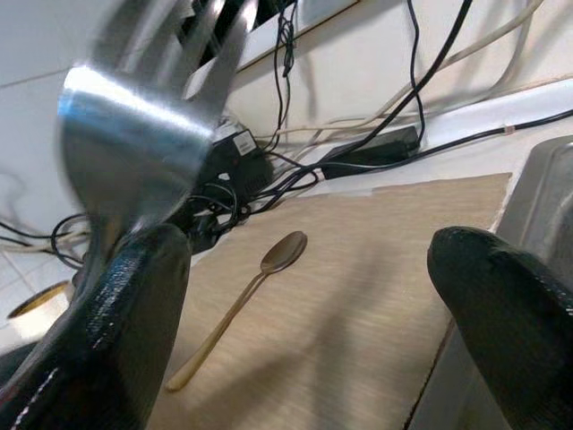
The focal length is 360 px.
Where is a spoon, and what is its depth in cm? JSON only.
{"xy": [246, 299], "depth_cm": 31.7}
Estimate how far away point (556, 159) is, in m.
0.305
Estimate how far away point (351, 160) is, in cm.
49.1
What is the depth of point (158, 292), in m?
0.077
